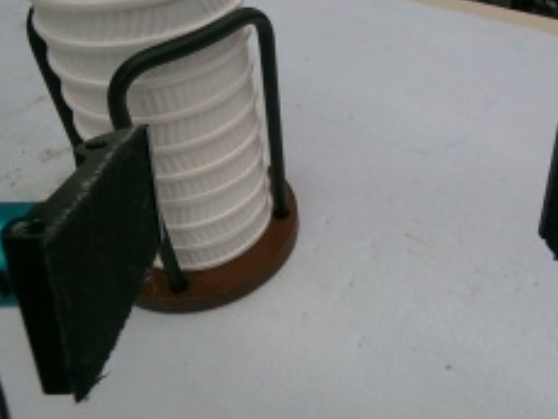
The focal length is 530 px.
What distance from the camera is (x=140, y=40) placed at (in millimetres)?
173

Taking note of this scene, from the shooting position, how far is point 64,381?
76 millimetres

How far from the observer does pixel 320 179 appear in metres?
0.311

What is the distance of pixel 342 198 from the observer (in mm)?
298

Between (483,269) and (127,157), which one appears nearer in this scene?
(127,157)

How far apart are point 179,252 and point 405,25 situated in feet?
1.021

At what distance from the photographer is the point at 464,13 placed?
45.5 centimetres

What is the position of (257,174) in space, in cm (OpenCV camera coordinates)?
(-1.0, -1.6, 24.2)

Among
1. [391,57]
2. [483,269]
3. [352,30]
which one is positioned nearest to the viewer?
[483,269]

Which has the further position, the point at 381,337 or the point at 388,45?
the point at 388,45

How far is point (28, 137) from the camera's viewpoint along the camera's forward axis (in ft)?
1.202

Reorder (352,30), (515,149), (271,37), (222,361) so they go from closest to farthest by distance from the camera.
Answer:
(271,37) < (222,361) < (515,149) < (352,30)

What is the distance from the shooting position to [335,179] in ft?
1.016

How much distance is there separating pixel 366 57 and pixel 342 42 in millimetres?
32

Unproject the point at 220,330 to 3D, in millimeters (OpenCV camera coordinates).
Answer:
(-26, 54, 243)

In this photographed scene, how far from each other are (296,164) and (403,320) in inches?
4.84

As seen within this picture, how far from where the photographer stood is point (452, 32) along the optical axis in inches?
16.91

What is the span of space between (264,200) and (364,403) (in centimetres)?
10.2

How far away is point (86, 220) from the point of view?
0.264 feet

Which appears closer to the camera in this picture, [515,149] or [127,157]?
[127,157]

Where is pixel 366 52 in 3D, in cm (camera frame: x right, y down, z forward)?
(7.1, -12.7, 41.8)

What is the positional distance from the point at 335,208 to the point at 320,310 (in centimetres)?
6.7

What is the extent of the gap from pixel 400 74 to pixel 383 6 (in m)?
0.125
